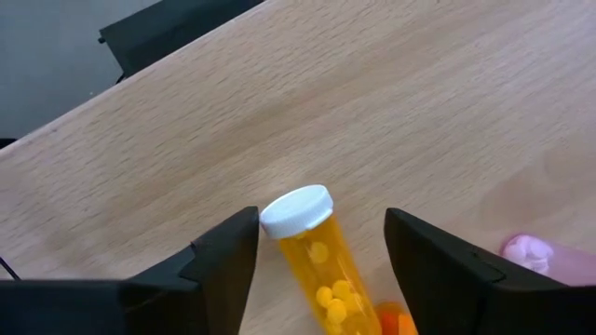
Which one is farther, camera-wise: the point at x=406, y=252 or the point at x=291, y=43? Of the point at x=406, y=252 and the point at x=291, y=43, the more distant from the viewpoint is the point at x=291, y=43.
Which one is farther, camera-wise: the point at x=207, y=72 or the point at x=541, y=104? Of the point at x=207, y=72 and the point at x=541, y=104, the more distant from the viewpoint is the point at x=541, y=104.
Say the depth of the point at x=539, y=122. Looking through the camera, the point at x=539, y=122 is about 131 millimeters away.
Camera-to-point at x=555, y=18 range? The point at x=555, y=18 is at a depth of 128 millimeters.
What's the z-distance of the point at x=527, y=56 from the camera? In this image, the depth of the point at x=527, y=56 is roughly 127 millimeters.
